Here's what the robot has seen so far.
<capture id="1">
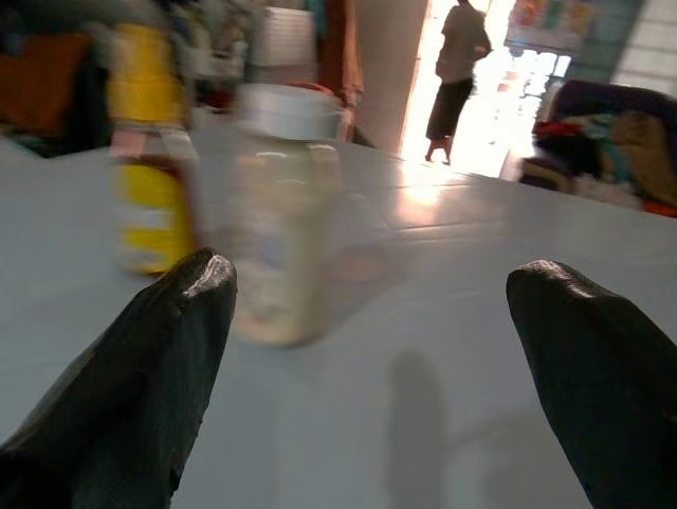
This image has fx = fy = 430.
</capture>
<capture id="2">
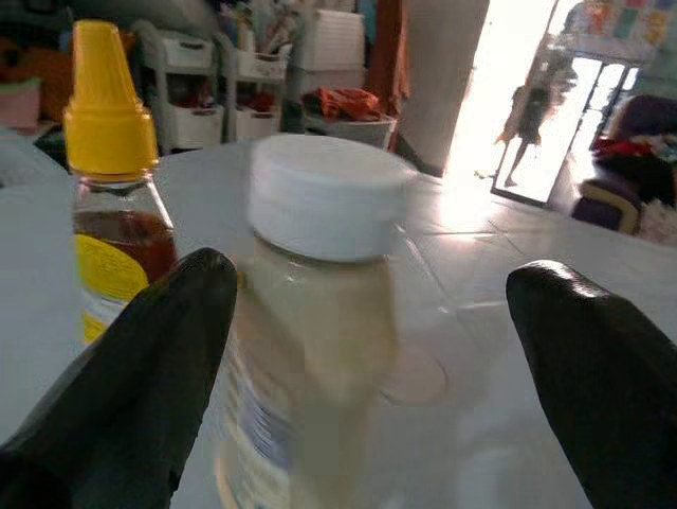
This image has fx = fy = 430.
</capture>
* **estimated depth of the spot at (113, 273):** 17.3 cm
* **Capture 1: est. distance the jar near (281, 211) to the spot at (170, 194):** 9.0 cm
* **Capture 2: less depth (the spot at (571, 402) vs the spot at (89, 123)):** the spot at (571, 402)
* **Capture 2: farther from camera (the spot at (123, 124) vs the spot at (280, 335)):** the spot at (123, 124)
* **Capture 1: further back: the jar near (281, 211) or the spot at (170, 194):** the spot at (170, 194)
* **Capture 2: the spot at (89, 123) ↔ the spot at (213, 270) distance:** 10.1 cm
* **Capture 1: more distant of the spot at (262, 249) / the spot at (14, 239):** the spot at (14, 239)
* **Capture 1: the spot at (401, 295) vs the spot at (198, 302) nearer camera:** the spot at (198, 302)
